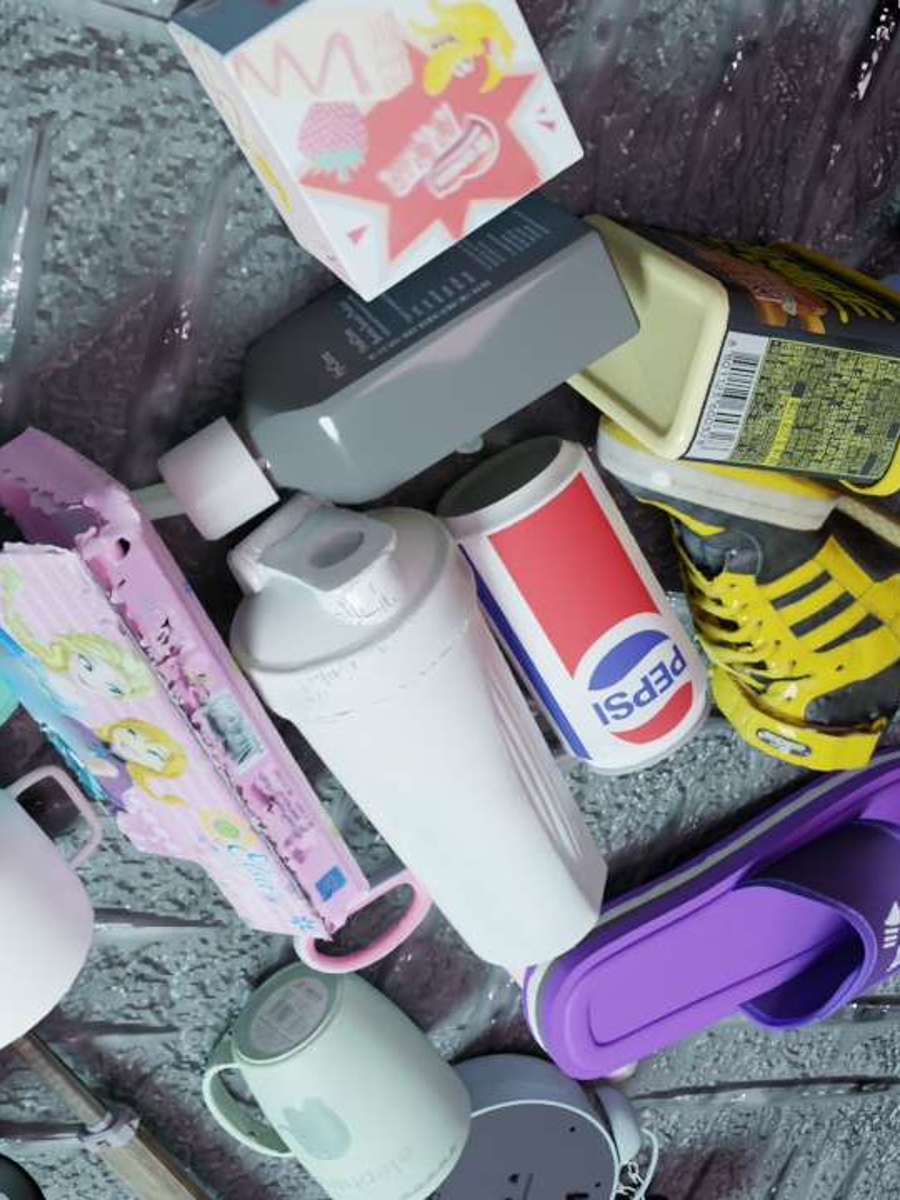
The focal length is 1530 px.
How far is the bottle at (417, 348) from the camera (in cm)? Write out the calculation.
Opposite edges: (147, 514), (606, 247)
Real size across the view ≈ 19.5 cm
Size in the image = √((606 - 147)² + (514 - 247)²) = 531 px
Distance = focal length × real size / size in the image = 1530 × 19.5 / 531 = 56.2 cm
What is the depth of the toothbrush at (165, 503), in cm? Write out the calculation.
Opposite edges: (136, 499), (481, 450)
Real size across the view ≈ 13.7 cm
Size in the image = √((481 - 136)² + (499 - 450)²) = 348 px
Distance = focal length × real size / size in the image = 1530 × 13.7 / 348 = 60.2 cm
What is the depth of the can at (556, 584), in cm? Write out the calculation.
Opposite edges: (494, 456), (663, 759)
Real size across the view ≈ 14.5 cm
Size in the image = √((663 - 494)² + (759 - 456)²) = 347 px
Distance = focal length × real size / size in the image = 1530 × 14.5 / 347 = 63.9 cm
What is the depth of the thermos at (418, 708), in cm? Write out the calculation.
Opposite edges: (283, 504), (577, 944)
Real size across the view ≈ 21.4 cm
Size in the image = √((577 - 283)² + (944 - 504)²) = 529 px
Distance = focal length × real size / size in the image = 1530 × 21.4 / 529 = 61.9 cm
